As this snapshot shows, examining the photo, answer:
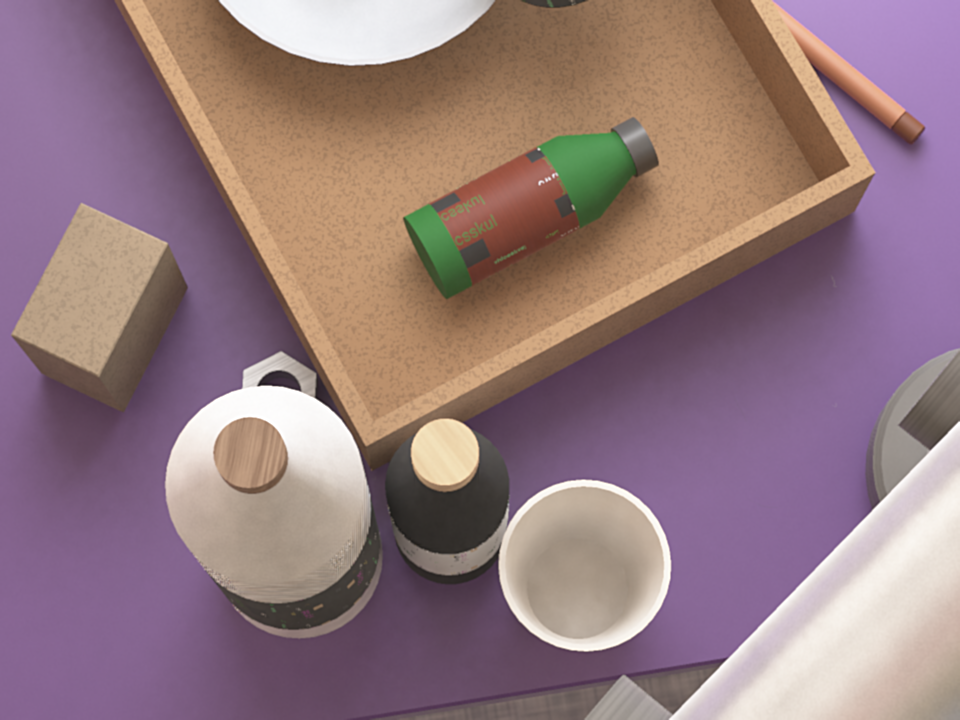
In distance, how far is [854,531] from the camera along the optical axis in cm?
72.3

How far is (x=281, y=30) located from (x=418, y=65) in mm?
80

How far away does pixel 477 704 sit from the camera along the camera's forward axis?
1.37 m

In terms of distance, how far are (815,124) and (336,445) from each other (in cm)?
37.0

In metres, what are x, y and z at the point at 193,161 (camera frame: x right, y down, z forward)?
(-0.157, -0.109, 1.418)

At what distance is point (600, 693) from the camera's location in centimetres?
202.5

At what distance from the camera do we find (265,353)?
1.40 m

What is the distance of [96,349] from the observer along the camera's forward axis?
129.8 centimetres

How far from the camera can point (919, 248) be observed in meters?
1.41

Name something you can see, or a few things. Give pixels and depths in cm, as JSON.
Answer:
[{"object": "cup", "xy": [584, 565], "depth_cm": 136.7}]

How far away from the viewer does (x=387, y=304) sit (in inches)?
55.05

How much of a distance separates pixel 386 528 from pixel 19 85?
0.32 metres

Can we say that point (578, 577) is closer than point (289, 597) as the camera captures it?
No

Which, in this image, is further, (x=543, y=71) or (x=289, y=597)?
(x=543, y=71)

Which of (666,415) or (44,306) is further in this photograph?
(666,415)

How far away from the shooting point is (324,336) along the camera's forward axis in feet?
4.33

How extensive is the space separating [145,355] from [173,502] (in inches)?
9.91

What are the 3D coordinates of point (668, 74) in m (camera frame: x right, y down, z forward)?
(0.104, -0.158, 1.426)
